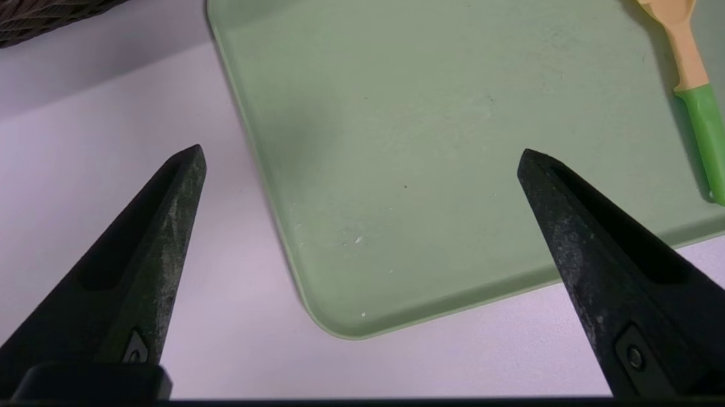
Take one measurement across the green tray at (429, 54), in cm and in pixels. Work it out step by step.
Actual size ≈ 27.6 cm
Edges: (255, 158), (662, 38)
Apparent size = √((662 - 255)² + (158 - 38)²) = 424 px
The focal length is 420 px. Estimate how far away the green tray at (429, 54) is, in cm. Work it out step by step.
Distance from the camera = focal length · actual size / apparent size = 420 · 27.6 / 424 = 27.3 cm
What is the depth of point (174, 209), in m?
0.096
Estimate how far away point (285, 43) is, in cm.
29.1
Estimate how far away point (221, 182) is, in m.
0.299
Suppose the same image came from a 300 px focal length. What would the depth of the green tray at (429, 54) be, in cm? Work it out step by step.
Distance from the camera = focal length · actual size / apparent size = 300 · 27.6 / 424 = 19.5 cm
